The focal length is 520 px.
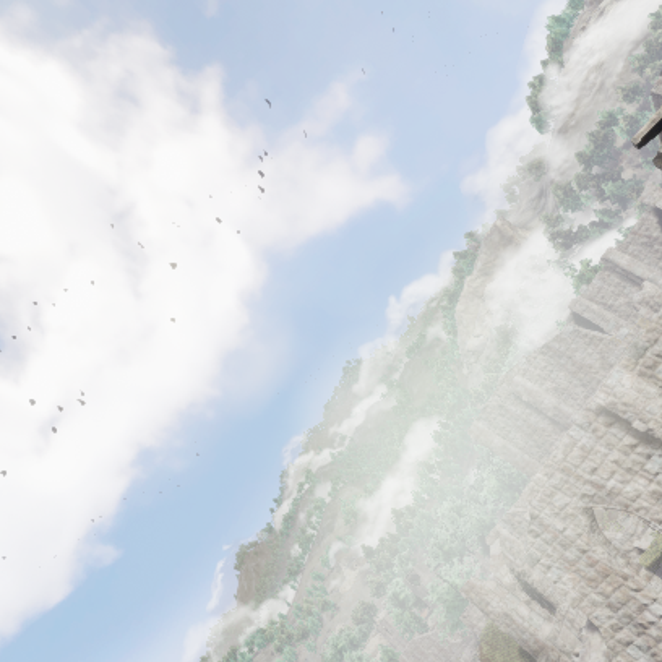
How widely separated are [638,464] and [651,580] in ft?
13.6

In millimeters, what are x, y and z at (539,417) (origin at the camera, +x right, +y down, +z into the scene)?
(15204, 6674, 38784)

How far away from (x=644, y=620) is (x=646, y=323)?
21455 millimetres

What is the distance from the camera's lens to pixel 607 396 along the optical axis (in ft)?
56.4

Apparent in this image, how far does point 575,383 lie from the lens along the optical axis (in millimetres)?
37096

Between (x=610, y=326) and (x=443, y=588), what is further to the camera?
(x=443, y=588)

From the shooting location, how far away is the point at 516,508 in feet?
101

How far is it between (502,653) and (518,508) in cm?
957

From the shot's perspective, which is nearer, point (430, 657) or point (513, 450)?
point (513, 450)

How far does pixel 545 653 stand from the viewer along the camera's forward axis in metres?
24.4

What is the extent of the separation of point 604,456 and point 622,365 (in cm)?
318

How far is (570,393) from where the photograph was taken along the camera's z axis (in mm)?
37358

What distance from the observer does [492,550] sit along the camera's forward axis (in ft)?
98.6

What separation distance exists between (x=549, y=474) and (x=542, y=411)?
20616 millimetres

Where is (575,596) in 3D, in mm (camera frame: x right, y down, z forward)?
(8961, 9888, 18888)

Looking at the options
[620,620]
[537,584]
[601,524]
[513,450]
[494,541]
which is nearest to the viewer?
[620,620]

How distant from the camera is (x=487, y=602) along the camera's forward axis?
26.0 metres

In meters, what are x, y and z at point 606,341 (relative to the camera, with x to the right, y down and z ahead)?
(18.05, 1.01, 35.72)

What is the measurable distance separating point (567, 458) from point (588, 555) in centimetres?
364

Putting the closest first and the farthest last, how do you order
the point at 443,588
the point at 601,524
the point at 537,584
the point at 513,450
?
the point at 537,584 < the point at 601,524 < the point at 513,450 < the point at 443,588

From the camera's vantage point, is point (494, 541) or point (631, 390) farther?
point (494, 541)

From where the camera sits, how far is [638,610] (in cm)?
1776

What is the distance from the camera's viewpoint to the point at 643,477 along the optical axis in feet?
56.5
